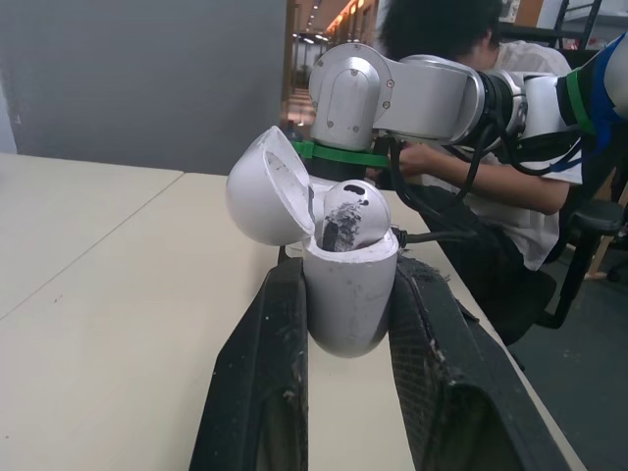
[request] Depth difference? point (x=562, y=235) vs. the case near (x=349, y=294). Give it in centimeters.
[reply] 88.3
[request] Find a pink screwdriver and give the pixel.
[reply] not visible
